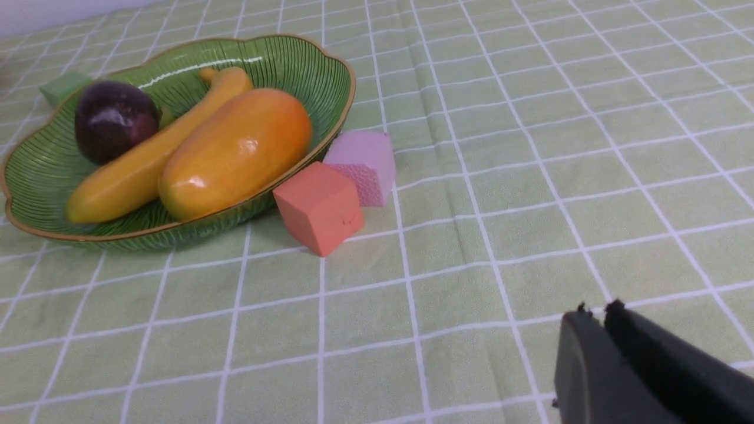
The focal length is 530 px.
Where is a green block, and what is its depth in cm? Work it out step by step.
Location: (61, 87)
Endpoints: (46, 99), (80, 73)
Span in pixels = √((80 - 46)² + (99 - 73)²) = 43 px
True span ≈ 3.7 cm
Depth = focal length × true span / span in pixels = 530 × 3.7 / 43 = 45.6 cm
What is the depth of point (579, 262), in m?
0.280
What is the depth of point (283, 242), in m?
0.328
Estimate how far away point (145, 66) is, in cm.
46.0
